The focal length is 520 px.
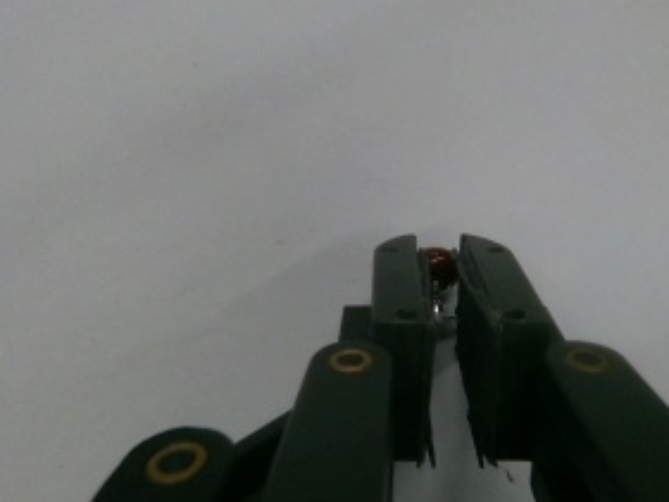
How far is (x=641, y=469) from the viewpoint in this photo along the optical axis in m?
0.05

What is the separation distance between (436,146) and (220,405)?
0.261 ft

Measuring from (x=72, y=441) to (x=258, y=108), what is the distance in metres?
0.09

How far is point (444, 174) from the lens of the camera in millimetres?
126

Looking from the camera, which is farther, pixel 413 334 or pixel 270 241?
pixel 270 241

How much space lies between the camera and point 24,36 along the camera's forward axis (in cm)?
15.3

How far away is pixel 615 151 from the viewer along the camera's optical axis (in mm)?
125

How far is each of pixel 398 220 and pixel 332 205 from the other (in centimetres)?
1.7

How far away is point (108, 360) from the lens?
117 millimetres

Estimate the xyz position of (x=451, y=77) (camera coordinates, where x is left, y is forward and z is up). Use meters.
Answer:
(-0.032, 0.137, 0.047)

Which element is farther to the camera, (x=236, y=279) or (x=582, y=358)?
(x=236, y=279)

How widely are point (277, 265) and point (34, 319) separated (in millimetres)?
55

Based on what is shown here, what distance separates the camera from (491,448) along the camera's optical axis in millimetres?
75

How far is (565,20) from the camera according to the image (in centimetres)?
14.1

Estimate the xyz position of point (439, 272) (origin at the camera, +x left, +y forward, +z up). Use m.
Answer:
(-0.020, 0.095, -0.004)

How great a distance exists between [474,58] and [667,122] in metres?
0.05

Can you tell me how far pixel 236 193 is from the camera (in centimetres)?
12.9

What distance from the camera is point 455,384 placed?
9.2 centimetres

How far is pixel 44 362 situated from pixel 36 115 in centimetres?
6.6

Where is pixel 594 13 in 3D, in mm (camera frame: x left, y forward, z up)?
(-75, 141, 69)
